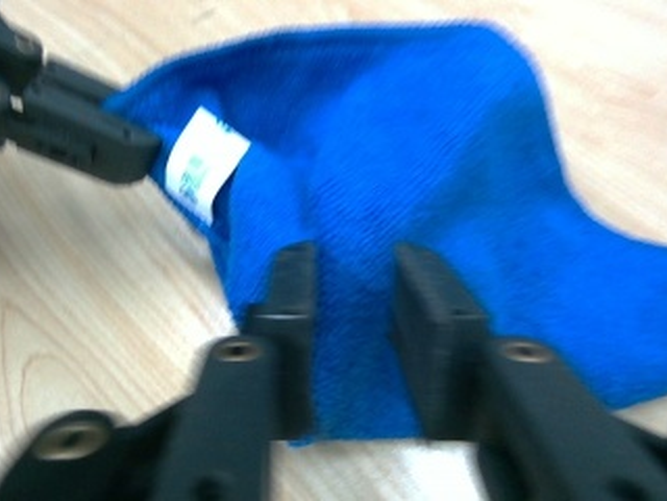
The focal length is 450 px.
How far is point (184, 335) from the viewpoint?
0.544 ft

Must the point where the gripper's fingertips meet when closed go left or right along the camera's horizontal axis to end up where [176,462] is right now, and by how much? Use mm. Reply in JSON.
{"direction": "left", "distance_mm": 20}

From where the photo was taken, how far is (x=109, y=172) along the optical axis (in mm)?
144

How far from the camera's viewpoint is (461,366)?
0.073 meters

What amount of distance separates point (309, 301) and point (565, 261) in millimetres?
121

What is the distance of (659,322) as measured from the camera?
0.137 m

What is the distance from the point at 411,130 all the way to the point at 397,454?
0.099 metres

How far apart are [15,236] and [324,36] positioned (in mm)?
158

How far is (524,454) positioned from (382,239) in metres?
0.054

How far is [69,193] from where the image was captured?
8.07 inches

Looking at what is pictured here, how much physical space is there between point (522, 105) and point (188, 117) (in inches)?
4.28

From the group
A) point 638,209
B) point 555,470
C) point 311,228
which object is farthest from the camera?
point 638,209

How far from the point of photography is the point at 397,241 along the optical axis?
0.329 ft

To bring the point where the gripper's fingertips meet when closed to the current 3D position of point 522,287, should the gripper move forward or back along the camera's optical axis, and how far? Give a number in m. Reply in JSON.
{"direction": "forward", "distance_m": 0.030}

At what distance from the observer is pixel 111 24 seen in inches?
10.99

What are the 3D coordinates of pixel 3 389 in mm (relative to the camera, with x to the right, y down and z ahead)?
(-119, 50, 157)

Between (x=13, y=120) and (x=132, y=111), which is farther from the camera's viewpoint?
(x=132, y=111)

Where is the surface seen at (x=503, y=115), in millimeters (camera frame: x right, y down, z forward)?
(52, -41, 140)

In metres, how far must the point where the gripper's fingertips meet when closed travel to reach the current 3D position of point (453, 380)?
0.045

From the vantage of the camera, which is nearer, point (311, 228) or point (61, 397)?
point (311, 228)

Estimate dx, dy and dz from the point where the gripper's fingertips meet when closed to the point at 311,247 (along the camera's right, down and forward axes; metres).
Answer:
(-0.009, -0.007, -0.013)

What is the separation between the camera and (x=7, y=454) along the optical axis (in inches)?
5.71

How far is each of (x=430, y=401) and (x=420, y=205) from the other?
4.7 cm

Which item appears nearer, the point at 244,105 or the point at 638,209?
the point at 244,105

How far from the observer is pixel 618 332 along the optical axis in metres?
0.135

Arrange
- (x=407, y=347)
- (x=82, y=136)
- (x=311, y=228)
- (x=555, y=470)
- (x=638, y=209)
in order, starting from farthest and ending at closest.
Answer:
1. (x=638, y=209)
2. (x=82, y=136)
3. (x=311, y=228)
4. (x=407, y=347)
5. (x=555, y=470)

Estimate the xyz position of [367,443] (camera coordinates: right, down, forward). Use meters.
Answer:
(0.011, 0.061, 0.144)
